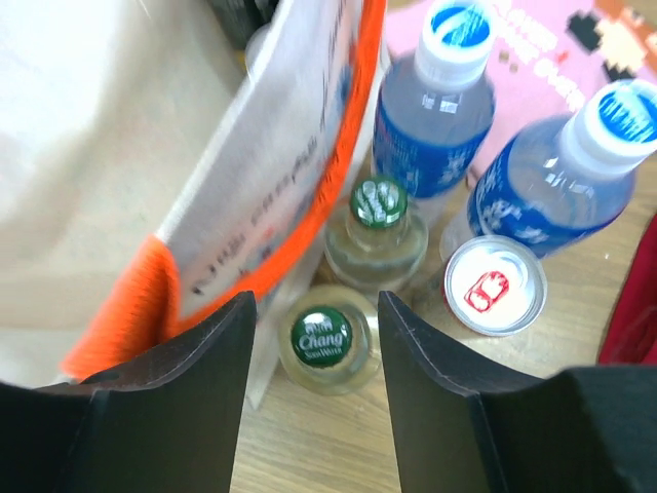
[request] For the slowest grab of the Pocari Sweat bottle seen at (436,103), should the gripper parked at the right or left edge of the picture be used?
[reply] Left.
[request] If you cut the photo vertically between the Pocari Sweat bottle seen at (436,103) and the green cap seen at (320,336), would the green cap seen at (320,336) be on the right-hand piece?
[reply] No.
